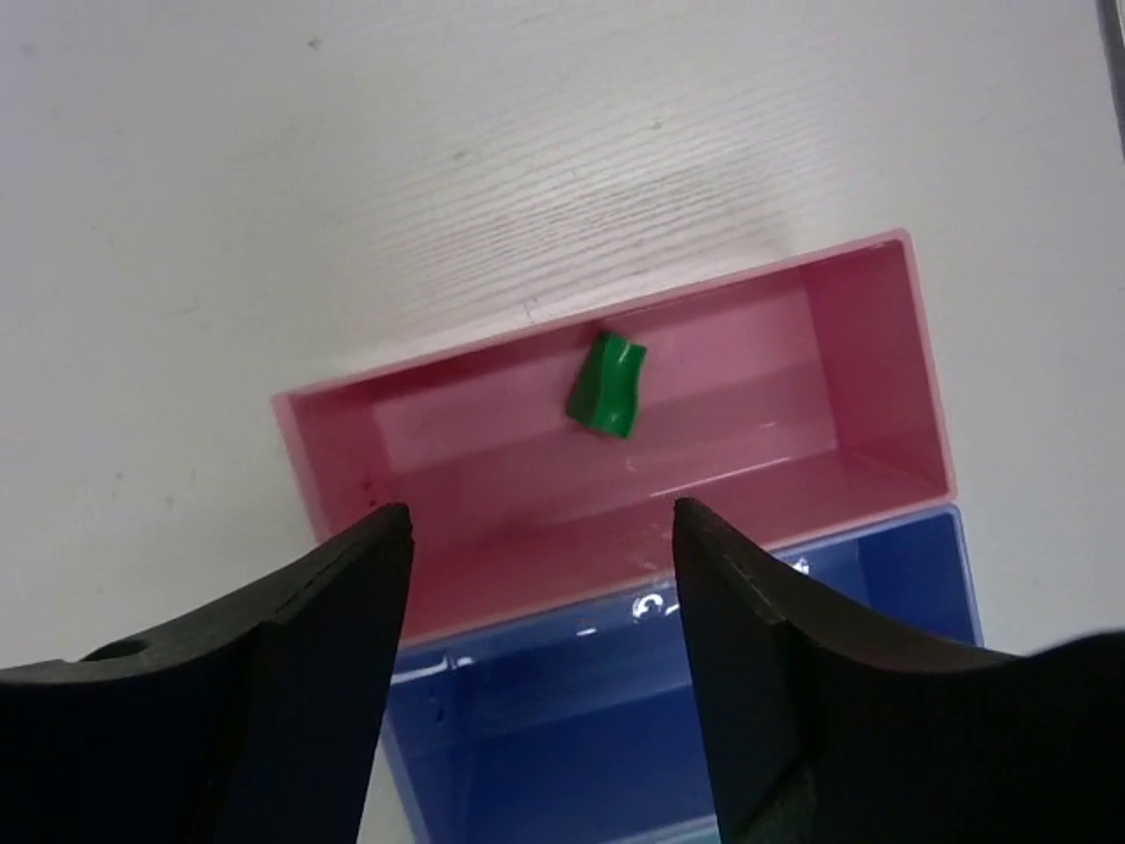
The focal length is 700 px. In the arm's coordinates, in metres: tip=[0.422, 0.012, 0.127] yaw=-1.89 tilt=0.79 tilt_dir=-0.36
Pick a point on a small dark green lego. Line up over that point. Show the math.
Small dark green lego: pixel (603, 396)
Where the gripper would land: (542, 457)
Gap right in the image ≈ 0.021 m
Gap up in the image ≈ 0.022 m
Image right, in the arm's axes = (cos(yaw), sin(yaw)) = (cos(-1.89), sin(-1.89)) = (-0.314, -0.949)
Image up, in the arm's axes = (-sin(yaw), cos(yaw)) = (0.949, -0.314)
Move = gap right × image right + gap up × image up = 0.021 × (-0.314, -0.949) + 0.022 × (0.949, -0.314) = (0.014, -0.027) m
Goal = tip + move = (0.422, 0.012) + (0.014, -0.027) = (0.436, -0.015) m
Distance to move = √(0.014² + (-0.027)²) = 0.030 m
Already lined up (within 0.02 m)? 0.030 ≥ 0.02, so no
